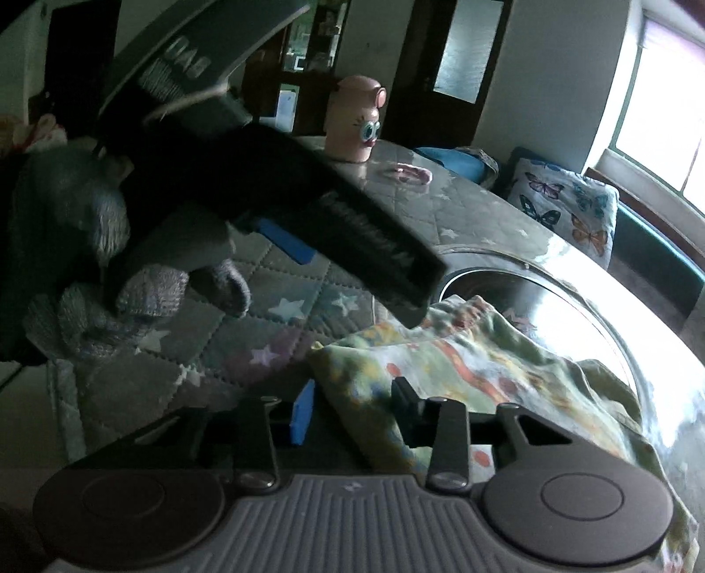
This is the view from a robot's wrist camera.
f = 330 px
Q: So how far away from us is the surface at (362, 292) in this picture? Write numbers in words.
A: Twenty-five centimetres.
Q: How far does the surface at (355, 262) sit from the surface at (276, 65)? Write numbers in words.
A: Four hundred forty-nine centimetres.
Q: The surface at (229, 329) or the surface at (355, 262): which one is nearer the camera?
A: The surface at (355, 262).
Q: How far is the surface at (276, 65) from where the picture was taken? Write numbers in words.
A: Three hundred twenty-eight centimetres.
